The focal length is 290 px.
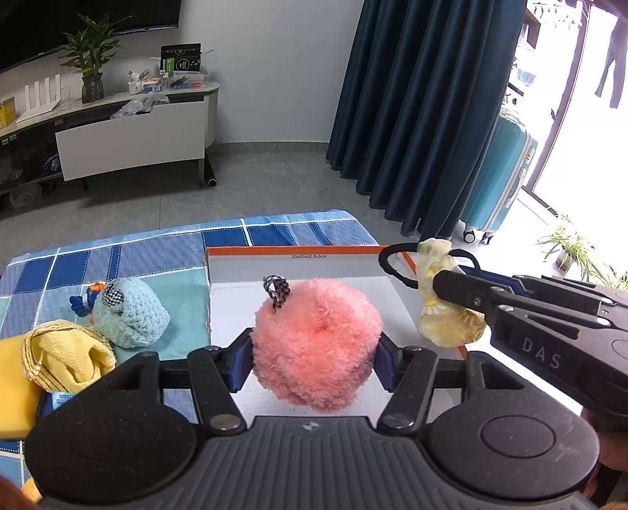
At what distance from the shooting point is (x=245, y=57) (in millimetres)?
1115

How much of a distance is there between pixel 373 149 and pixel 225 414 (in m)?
1.291

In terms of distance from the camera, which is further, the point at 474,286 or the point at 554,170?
the point at 554,170

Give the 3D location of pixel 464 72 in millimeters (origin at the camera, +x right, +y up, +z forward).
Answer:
(490, 635, 707)

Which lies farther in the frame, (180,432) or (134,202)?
(134,202)

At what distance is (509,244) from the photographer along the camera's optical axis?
4.366 ft

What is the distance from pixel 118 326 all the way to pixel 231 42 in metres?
1.393

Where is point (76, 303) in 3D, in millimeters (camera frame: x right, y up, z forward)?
(-244, -38, 227)

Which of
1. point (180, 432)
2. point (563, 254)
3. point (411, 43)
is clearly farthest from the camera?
point (563, 254)

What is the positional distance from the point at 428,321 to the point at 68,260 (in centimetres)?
41.1

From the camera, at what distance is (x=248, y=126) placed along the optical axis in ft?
4.601

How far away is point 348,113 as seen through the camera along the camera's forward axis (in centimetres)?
129.3

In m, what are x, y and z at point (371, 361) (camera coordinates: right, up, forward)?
(0.023, -0.038, 0.114)

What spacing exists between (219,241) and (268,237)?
6.5 cm

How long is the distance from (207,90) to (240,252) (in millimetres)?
967

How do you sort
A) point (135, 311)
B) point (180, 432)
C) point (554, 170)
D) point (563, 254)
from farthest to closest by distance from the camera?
point (554, 170), point (563, 254), point (135, 311), point (180, 432)

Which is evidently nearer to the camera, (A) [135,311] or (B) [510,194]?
(A) [135,311]

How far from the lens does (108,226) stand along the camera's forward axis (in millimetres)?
889

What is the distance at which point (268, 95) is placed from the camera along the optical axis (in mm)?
1306

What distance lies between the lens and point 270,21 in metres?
1.013

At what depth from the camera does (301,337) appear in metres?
0.112

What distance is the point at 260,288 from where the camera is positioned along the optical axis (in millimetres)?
307

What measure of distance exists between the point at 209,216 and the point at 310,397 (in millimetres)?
1024
